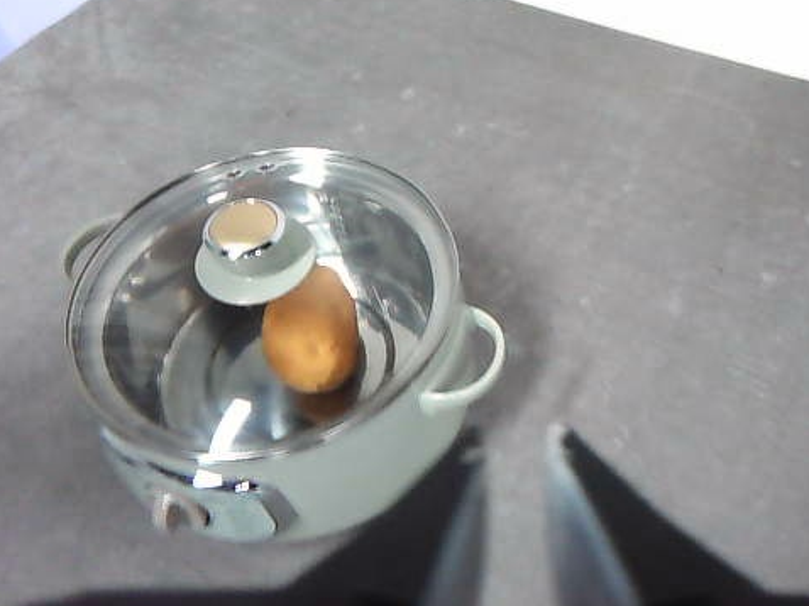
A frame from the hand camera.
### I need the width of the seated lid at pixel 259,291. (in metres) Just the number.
0.236

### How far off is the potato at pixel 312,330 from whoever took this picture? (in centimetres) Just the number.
49.7

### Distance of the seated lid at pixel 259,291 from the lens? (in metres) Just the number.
0.439

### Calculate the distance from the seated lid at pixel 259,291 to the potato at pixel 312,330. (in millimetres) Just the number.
65

